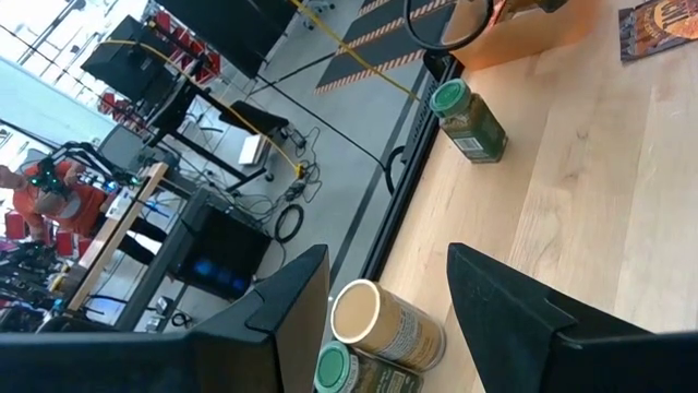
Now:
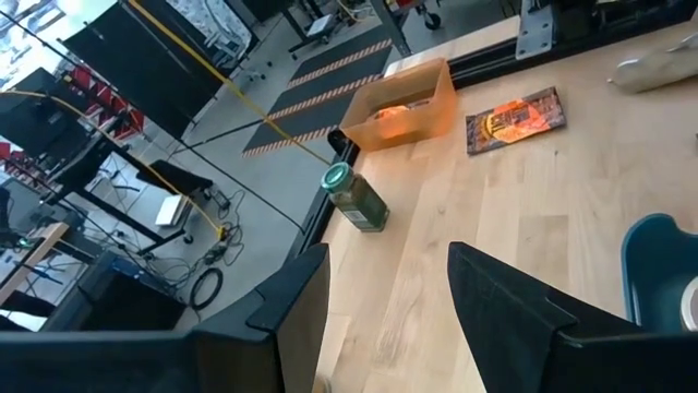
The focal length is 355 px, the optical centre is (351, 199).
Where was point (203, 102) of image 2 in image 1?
[273, 39]
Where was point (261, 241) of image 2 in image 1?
[338, 179]
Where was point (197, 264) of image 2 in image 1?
[279, 201]
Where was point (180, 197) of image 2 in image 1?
[259, 136]
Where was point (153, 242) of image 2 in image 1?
[238, 180]
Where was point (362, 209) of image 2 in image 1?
[478, 135]
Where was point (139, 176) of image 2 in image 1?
[221, 117]
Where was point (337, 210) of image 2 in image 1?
[442, 138]
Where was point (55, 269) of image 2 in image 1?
[161, 204]
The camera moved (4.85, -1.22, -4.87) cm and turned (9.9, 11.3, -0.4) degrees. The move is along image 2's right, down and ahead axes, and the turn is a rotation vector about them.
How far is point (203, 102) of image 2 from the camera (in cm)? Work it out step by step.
In image 1: (273, 39)
Lens distortion: small
Corrected for the turn = (273, 39) rotated by (-9.9, -11.3, 0.4) degrees = (204, 100)
Shift in y = 100 - 102 = -2 px, too small to triangulate
Estimated depth ≈ 527.7 cm
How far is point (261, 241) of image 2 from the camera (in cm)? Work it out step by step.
In image 1: (338, 179)
Lens distortion: small
Corrected for the turn = (338, 179) rotated by (-9.9, -11.3, 0.4) degrees = (266, 241)
Shift in x = 266 - 261 = 5 px, too small to triangulate
Estimated depth ≈ 230.0 cm
